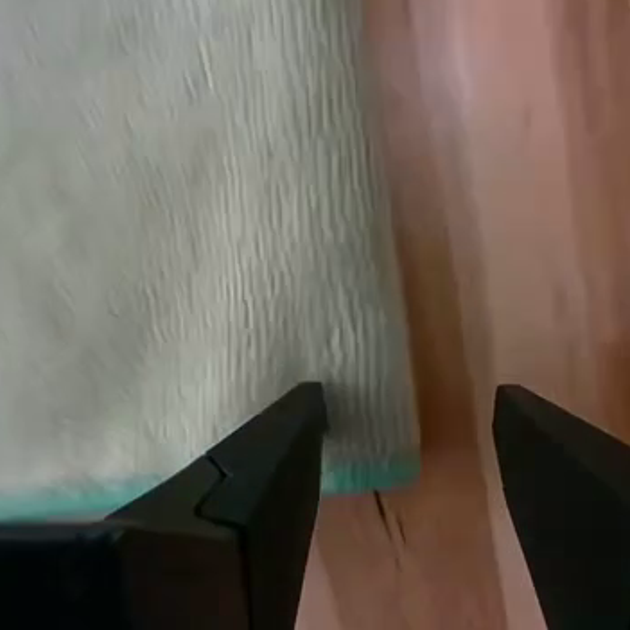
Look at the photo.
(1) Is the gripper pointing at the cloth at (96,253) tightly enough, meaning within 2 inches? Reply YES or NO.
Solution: NO
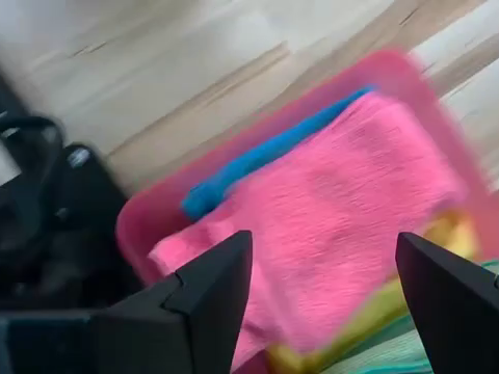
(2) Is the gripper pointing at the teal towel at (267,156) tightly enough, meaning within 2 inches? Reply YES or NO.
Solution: YES
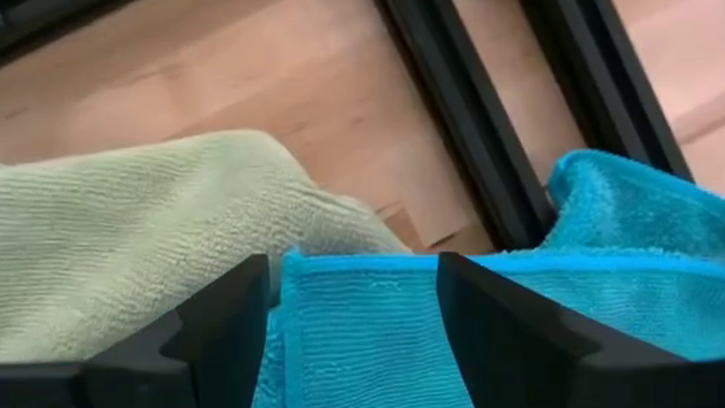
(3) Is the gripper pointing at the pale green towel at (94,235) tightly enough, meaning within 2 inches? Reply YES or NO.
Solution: NO
